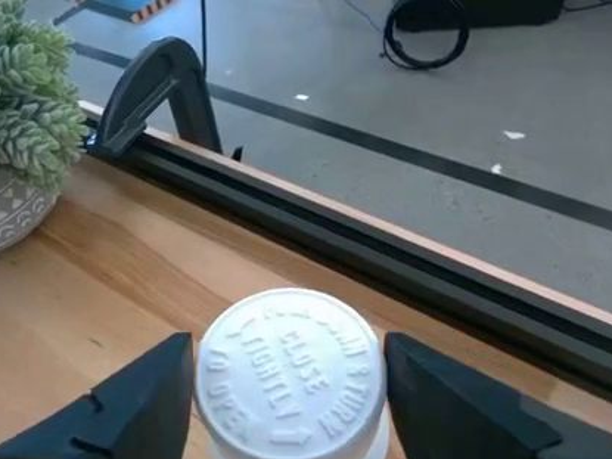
(1) If the white medicine bottle at column 288, row 399 had been mistakenly moved to exactly where the black rail at column 400, row 281 is, which way would it need to go back in the image, right or left?
Solution: Left.
(2) If a portrait-mode effect kept the foreground crisp and blurred the background, which of the black rail at column 400, row 281 or the white medicine bottle at column 288, row 399 would end up blurrier?
Solution: The black rail.
(3) Quick one: tapping the white medicine bottle at column 288, row 399 to move it farther from the black rail at column 400, row 281. right or left side, as seen in the image?
Solution: Right.
